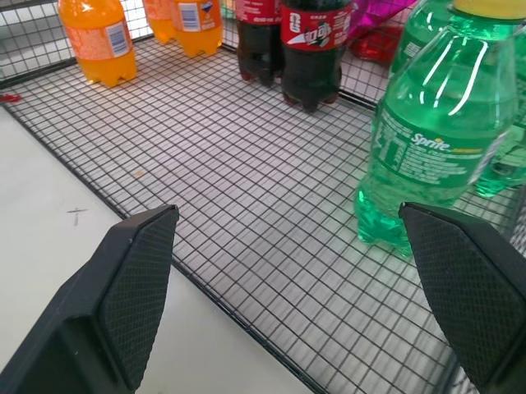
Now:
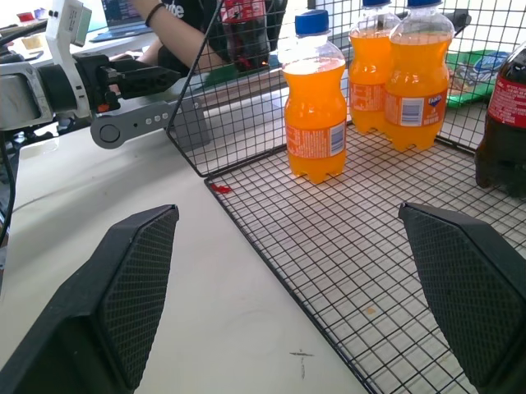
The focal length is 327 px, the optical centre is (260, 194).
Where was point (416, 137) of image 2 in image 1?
[200, 43]
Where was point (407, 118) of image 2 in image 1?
[187, 23]
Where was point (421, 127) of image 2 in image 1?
[201, 32]
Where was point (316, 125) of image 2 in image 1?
[92, 24]
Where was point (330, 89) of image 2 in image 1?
out of view
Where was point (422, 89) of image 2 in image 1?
out of view
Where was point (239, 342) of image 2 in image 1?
[24, 217]
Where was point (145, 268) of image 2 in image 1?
on the gripper
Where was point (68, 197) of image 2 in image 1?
out of view
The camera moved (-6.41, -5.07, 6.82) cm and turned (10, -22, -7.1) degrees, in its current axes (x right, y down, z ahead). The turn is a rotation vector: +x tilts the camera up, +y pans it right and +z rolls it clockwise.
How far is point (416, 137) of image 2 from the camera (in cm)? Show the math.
In image 1: (200, 43)
Lens distortion: small
Corrected for the turn = (200, 43) rotated by (-10, 22, 7.1) degrees = (342, 108)
Parallax in x = 342 − 416 = -74 px
Pixels from centre = 342 − 260 = 82 px
Depth = (focal length × move right − pixels from centre × move ahead) ÷ parallax = (327 × (-6.41) − 82 × 6.82) ÷ (-74) = (-2096.07 − 559.24) ÷ (-74) = -2655.31 ÷ (-74) = 35.9 cm
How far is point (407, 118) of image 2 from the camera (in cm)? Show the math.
In image 1: (187, 23)
Lens distortion: small
Corrected for the turn = (187, 23) rotated by (-10, 22, 7.1) degrees = (332, 91)
Parallax in x = 332 − 407 = -75 px
Pixels from centre = 332 − 260 = 72 px
Depth = (focal length × move right − pixels from centre × move ahead) ÷ parallax = (327 × (-6.41) − 72 × 6.82) ÷ (-75) = (-2096.07 − 491.04) ÷ (-75) = -2587.11 ÷ (-75) = 34.5 cm
